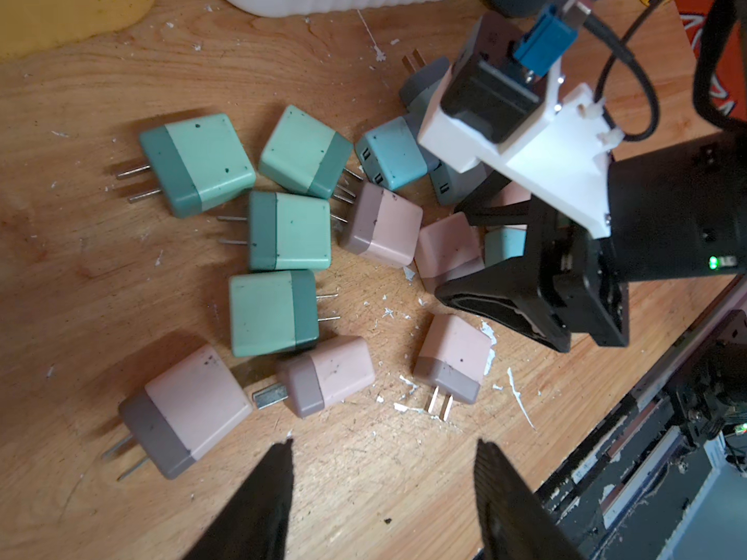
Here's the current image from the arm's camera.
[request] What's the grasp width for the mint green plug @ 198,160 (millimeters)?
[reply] 45 mm
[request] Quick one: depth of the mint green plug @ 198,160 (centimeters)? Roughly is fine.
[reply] 18 cm
